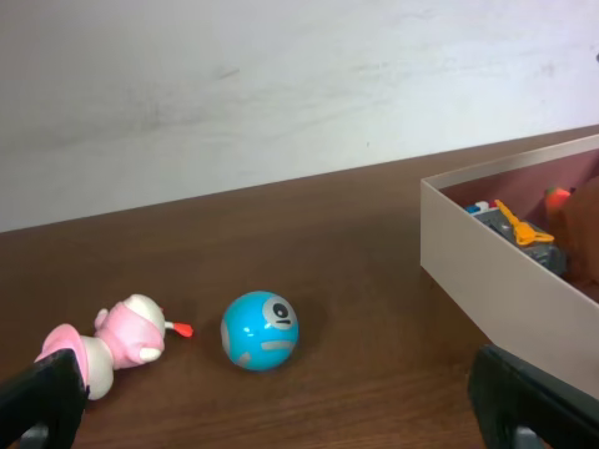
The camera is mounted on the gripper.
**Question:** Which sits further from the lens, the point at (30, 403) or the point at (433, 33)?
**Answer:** point at (433, 33)

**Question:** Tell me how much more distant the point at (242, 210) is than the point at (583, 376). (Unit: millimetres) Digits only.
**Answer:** 345

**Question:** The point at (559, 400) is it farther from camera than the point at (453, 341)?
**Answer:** no

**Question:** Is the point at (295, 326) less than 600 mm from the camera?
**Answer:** yes

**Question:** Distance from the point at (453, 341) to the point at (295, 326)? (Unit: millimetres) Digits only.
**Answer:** 123

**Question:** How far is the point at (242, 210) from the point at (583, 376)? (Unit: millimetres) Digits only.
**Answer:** 427

